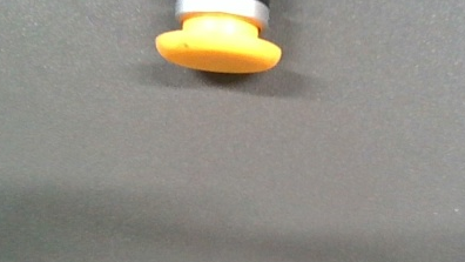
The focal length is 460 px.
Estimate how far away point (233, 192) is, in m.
0.17
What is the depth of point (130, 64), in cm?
16.2
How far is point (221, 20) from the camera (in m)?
0.13
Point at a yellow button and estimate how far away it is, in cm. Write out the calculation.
Pixel: (224, 44)
Edge pixels: (156, 38), (278, 47)
Size in the image = sqrt((278 - 156)**2 + (47 - 38)**2) = 122 px
Physical size ~ 3.7 cm
Distance = focal length * physical size / size in the image = 460 * 3.7 / 122 = 14.0 cm
